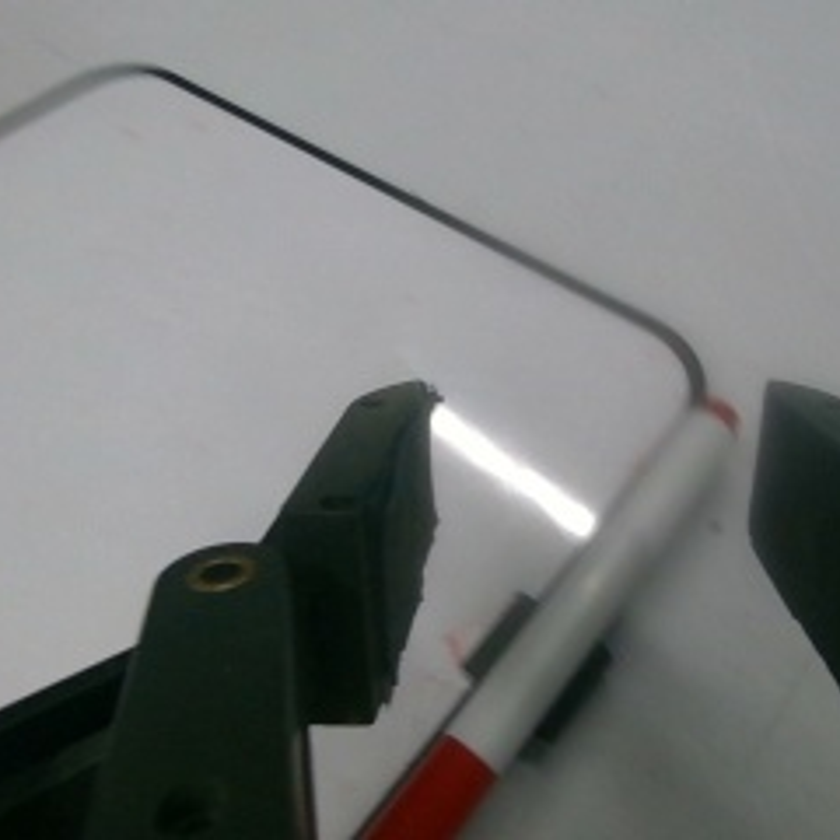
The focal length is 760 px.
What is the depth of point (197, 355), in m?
0.16
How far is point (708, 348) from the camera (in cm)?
16.3
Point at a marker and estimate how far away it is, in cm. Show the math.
Position in the image: (477, 747)
Opposite edges: (537, 614), (587, 652)
Span in the image = √((587 − 537)² + (652 − 614)²) = 63 px
Real span ≈ 1.0 cm
Distance from the camera = focal length × real span ÷ span in the image = 760 × 1.0 ÷ 63 = 12.1 cm
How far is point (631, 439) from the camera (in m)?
0.15
